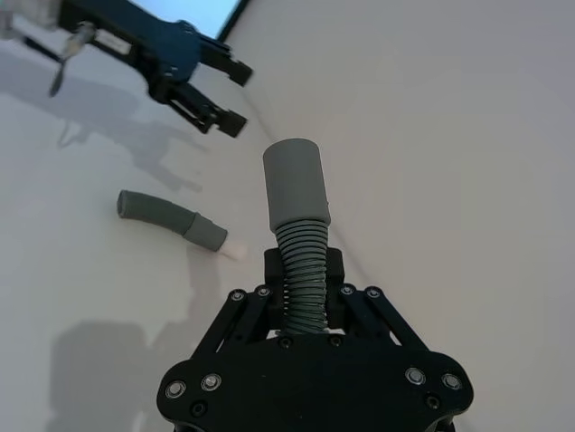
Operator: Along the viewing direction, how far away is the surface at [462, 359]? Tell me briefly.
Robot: Close to 48.7 cm.
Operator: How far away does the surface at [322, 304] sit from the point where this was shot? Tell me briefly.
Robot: 15.6 cm from the camera.
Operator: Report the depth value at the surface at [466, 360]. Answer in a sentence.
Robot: The depth is 48.3 cm.
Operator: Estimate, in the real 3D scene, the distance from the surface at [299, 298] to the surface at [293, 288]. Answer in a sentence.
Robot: The distance is about 0.5 cm.
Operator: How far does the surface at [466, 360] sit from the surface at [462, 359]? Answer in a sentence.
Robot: That's roughly 0.6 cm.
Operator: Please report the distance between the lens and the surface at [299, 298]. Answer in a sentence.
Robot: The camera is 15.7 cm from the surface at [299, 298].
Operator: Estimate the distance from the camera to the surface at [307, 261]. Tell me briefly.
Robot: 15.9 cm or so.
